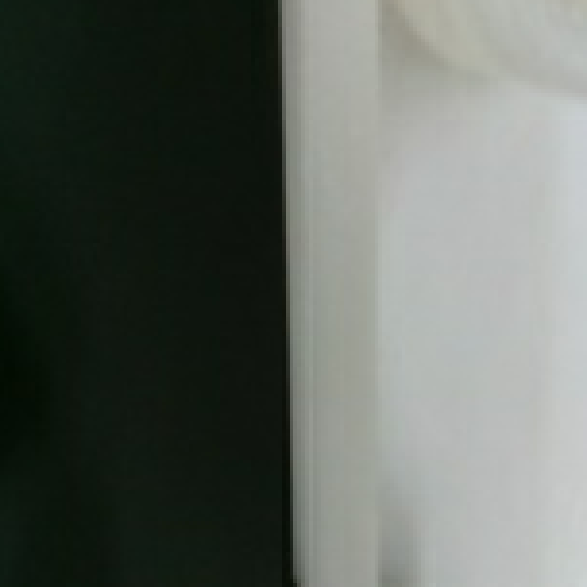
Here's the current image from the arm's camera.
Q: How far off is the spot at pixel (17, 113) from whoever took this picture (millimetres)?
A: 142 mm
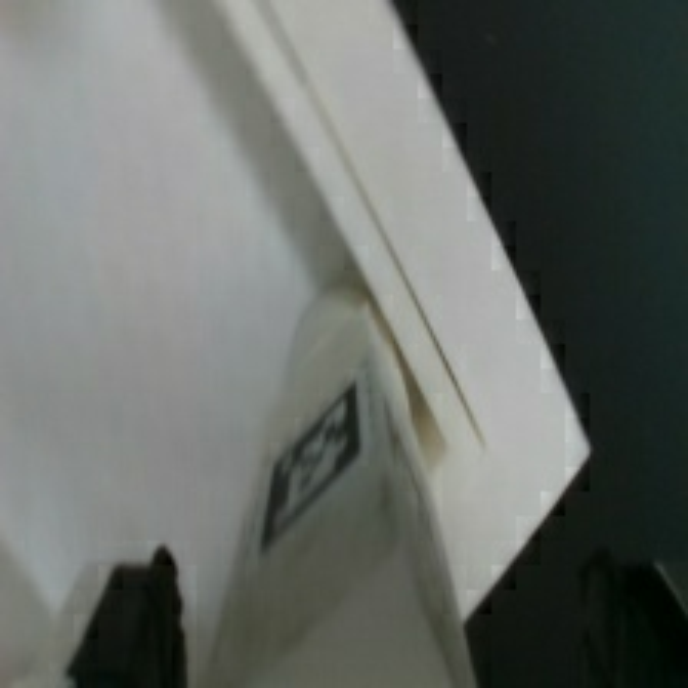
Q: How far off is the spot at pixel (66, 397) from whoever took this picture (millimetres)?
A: 147 mm
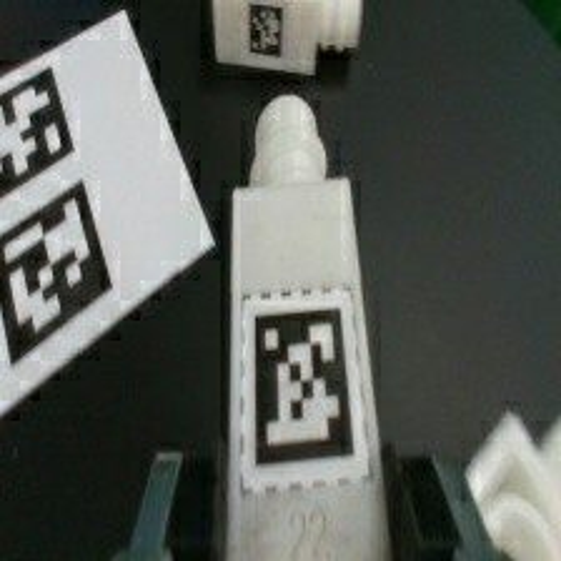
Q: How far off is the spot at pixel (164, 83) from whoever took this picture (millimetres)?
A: 248 mm
